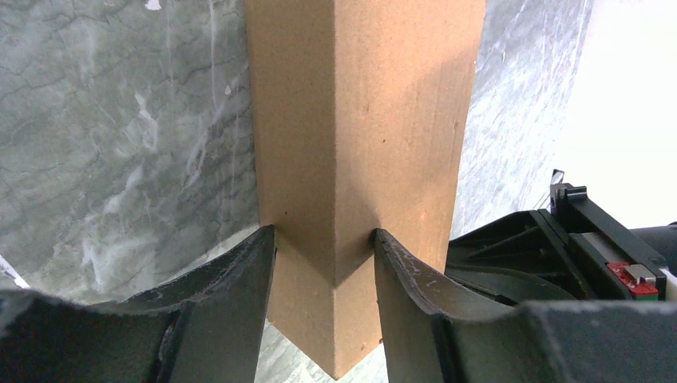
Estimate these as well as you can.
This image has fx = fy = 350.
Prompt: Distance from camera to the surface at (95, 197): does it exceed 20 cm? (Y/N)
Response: N

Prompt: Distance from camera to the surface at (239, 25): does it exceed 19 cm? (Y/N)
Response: N

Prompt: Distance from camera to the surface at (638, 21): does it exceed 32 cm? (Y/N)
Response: Y

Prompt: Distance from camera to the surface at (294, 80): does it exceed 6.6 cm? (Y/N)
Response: Y

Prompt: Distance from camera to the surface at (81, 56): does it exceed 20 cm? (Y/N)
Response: N

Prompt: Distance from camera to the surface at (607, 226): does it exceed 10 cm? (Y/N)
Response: Y

